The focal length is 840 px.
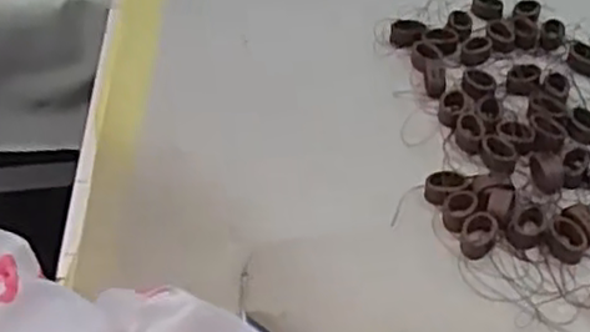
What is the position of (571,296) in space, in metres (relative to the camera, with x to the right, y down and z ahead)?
(0.116, 0.055, 0.338)

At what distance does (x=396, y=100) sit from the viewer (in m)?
0.446

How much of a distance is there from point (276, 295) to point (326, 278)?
0.022m

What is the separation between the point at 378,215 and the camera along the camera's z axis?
1.249 feet

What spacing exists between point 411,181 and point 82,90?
0.406 meters

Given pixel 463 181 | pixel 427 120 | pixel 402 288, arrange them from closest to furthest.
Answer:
pixel 402 288
pixel 463 181
pixel 427 120

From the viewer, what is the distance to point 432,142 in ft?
1.367

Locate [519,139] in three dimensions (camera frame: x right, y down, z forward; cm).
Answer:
(11.3, -1.3, 40.7)

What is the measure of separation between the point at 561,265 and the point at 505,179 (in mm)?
50

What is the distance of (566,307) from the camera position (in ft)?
1.103

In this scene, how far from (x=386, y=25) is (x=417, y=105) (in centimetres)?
6.7

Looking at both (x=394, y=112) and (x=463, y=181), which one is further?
(x=394, y=112)

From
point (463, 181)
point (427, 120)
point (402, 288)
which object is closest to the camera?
point (402, 288)

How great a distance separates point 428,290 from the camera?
34.9 centimetres

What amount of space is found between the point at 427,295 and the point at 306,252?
0.056 m

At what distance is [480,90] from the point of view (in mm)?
440

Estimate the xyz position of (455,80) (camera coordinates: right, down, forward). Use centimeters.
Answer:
(8.8, -4.6, 44.5)

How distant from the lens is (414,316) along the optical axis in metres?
0.340

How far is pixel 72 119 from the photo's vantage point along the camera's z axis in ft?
2.464

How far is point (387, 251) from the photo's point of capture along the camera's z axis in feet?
1.200

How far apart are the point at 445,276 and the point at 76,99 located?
1.526 ft
